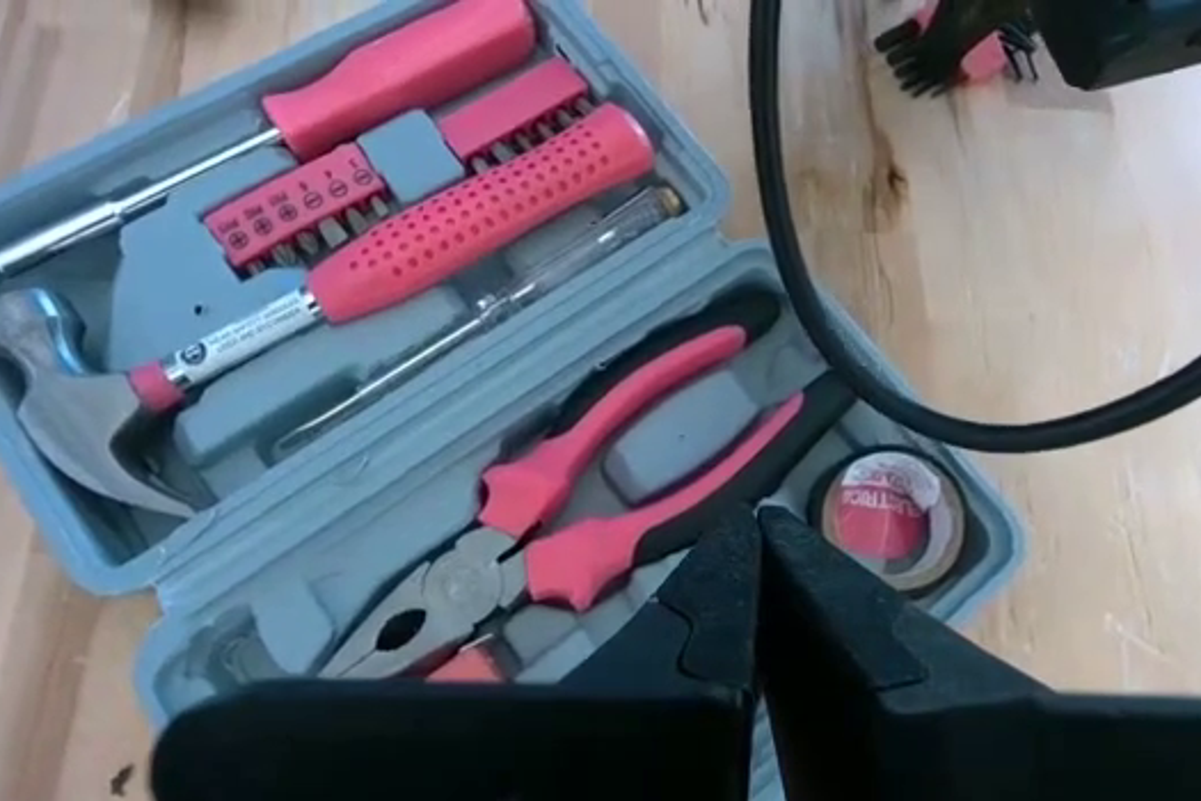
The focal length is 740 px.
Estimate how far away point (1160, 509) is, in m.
0.239
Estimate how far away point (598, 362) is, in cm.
21.3
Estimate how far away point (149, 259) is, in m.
0.205
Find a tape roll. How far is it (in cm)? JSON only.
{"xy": [886, 504], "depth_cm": 20.9}
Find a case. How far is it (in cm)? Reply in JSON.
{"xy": [261, 570], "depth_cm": 18.2}
